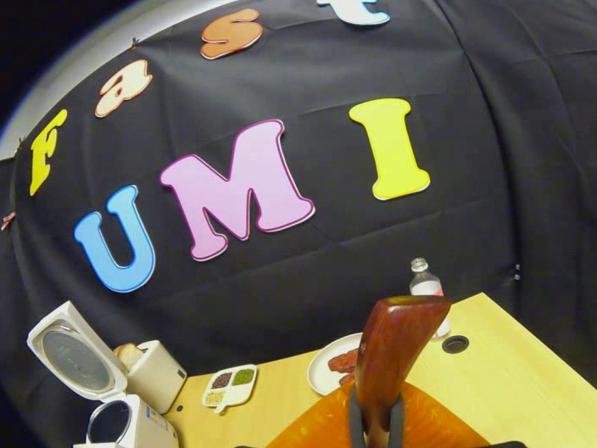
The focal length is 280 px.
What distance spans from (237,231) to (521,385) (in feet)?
2.402

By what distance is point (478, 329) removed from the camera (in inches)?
17.11

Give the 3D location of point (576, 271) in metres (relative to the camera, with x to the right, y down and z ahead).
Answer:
(0.749, 0.117, 0.442)

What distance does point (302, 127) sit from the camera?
27.06 inches

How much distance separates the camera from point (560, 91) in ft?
1.177

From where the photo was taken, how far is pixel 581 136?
0.349 metres

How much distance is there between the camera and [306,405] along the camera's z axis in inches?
17.00

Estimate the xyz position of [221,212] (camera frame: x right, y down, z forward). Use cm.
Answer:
(-20.7, -3.9, 70.8)

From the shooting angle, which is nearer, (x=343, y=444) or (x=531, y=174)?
(x=343, y=444)

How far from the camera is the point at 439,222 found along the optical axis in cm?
69.5

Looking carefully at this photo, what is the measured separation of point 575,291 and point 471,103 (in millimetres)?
746

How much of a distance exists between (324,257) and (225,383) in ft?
1.561

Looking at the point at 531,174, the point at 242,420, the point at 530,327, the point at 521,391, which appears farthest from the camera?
the point at 530,327

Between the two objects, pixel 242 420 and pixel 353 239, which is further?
pixel 353 239

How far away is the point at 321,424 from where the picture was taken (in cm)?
7.8

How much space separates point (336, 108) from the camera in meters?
0.682

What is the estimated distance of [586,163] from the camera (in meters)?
0.359

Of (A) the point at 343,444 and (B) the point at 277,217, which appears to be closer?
(A) the point at 343,444

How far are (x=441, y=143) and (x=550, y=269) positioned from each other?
55.9 centimetres

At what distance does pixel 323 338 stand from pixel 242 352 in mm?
266

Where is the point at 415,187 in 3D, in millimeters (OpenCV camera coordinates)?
(313, -122, 689)

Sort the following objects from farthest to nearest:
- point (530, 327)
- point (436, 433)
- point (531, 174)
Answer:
point (530, 327), point (531, 174), point (436, 433)

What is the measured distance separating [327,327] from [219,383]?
0.368 meters
